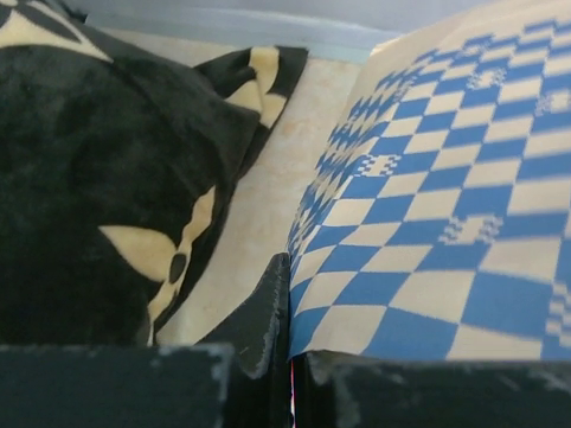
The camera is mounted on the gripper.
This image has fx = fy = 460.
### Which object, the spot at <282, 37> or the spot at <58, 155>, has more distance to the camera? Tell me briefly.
The spot at <282, 37>.

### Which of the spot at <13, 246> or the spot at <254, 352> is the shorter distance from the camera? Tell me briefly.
The spot at <254, 352> is closest.

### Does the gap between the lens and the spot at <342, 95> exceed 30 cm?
yep

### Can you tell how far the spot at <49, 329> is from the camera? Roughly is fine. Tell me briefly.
Around 32 cm.

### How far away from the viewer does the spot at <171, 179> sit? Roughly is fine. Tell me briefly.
Its depth is about 39 cm.

